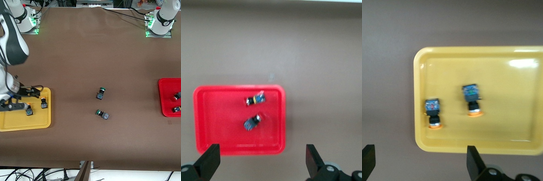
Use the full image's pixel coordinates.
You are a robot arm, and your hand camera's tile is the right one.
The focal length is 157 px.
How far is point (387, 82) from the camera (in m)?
0.42
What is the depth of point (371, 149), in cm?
14.1
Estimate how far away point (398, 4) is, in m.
0.39
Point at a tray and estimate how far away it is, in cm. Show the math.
Position in the image: (513, 95)
Edge pixels: (486, 46), (486, 153)
Apparent span = 153 - 46 = 107 px
Actual span ≈ 26.4 cm
Distance = focal length * actual span / apparent span = 157 * 26.4 / 107 = 38.7 cm
